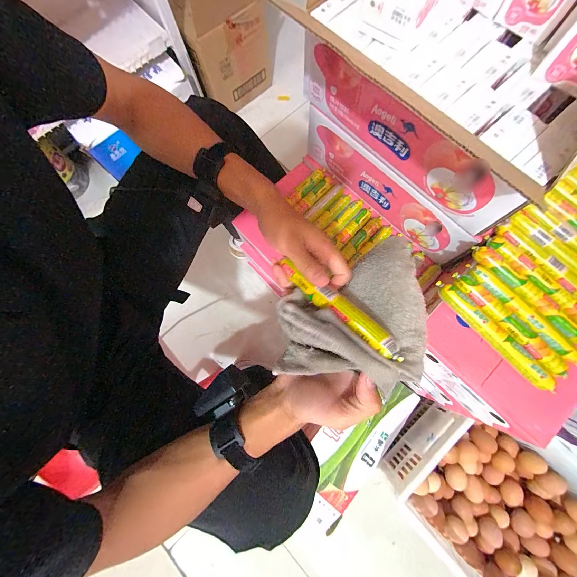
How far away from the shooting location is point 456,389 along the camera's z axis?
15.00 inches

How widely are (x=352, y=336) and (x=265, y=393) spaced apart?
132mm

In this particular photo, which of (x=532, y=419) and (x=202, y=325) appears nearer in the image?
(x=532, y=419)

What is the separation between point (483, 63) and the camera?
1.003 ft

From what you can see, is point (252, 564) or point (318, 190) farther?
point (252, 564)

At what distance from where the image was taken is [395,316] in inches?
9.40

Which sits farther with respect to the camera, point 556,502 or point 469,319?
point 556,502

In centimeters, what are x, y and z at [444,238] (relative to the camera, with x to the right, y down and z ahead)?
(25.3, -8.1, 41.8)

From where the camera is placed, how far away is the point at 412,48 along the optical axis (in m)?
0.32

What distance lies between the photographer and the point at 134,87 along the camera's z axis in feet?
1.02

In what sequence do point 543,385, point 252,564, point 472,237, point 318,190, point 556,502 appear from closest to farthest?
point 543,385 < point 472,237 < point 318,190 < point 556,502 < point 252,564

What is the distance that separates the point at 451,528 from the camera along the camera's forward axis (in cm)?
56.1

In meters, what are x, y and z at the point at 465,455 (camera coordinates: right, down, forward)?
(0.408, 0.385, 0.595)

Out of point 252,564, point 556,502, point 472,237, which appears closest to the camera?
point 472,237

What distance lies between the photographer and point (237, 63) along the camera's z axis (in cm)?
86.6

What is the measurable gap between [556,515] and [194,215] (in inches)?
40.13

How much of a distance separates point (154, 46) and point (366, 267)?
91.2 cm

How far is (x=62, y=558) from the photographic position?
0.723 feet

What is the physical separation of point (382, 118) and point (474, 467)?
29.79 inches

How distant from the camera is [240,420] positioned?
284mm

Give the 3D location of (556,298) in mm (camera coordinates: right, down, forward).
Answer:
(343, 13, 330)

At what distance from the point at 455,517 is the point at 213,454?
64.0 centimetres

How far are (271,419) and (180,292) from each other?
0.36 meters
